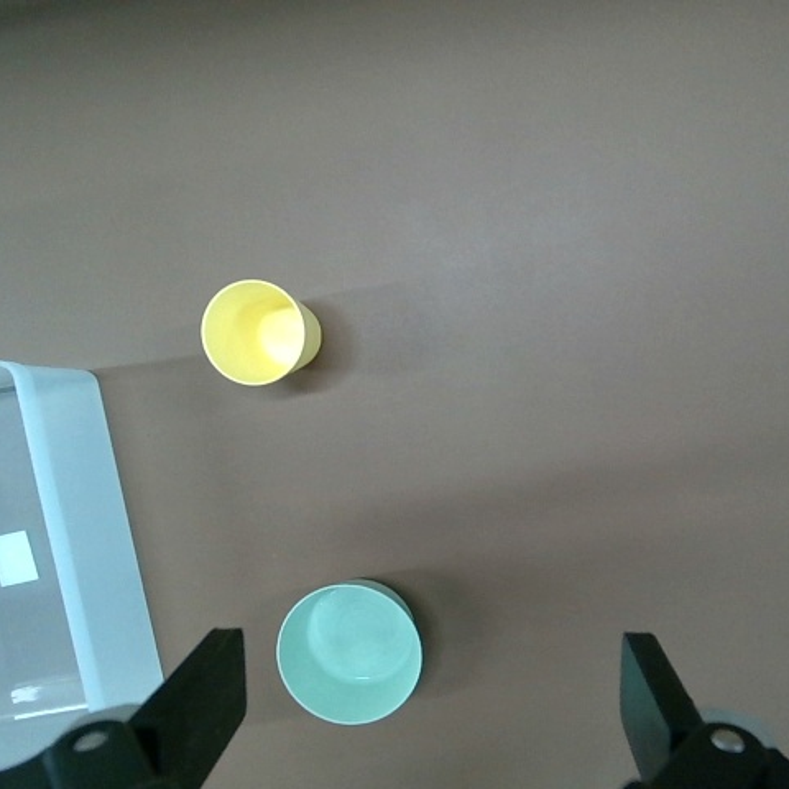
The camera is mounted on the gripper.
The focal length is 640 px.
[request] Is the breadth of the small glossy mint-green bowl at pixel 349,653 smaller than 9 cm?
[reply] no
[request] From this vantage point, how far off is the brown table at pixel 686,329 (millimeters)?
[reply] around 531 mm
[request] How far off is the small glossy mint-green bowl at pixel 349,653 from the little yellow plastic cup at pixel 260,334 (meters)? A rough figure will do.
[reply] around 0.29 m
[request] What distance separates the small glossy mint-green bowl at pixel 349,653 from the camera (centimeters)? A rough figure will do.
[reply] around 57 cm
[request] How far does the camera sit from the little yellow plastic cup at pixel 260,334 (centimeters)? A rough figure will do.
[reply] around 54 cm
